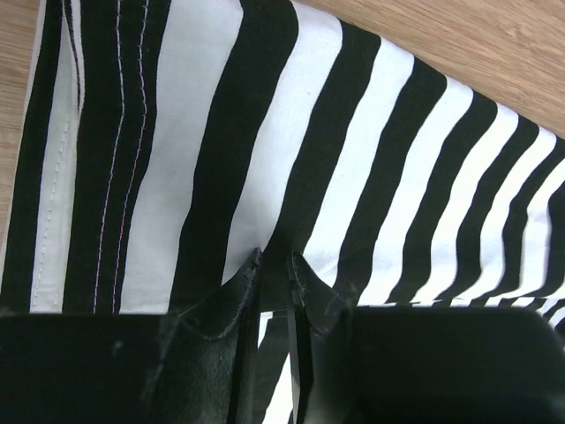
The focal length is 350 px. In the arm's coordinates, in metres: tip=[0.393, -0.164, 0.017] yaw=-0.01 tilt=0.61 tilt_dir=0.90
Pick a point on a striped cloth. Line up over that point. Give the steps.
Striped cloth: at (199, 132)
Where the gripper would land: (275, 256)
Offset right in the picture: about -0.029 m
Offset up in the picture: about 0.055 m
Picture right, in the arm's axes = (cos(yaw), sin(yaw)) = (cos(-0.01), sin(-0.01)) = (1.000, -0.010)
Picture up, in the arm's axes = (-sin(yaw), cos(yaw)) = (0.010, 1.000)
Move = offset right * picture right + offset up * picture up = -0.029 * (1.000, -0.010) + 0.055 * (0.010, 1.000) = (-0.028, 0.055) m
Goal = tip + move = (0.393, -0.164) + (-0.028, 0.055) = (0.365, -0.109) m
Length of the move = sqrt((-0.028)^2 + 0.055^2) = 0.062 m
Lined up before moving (within 0.02 m)? 0.062 >= 0.02, so no
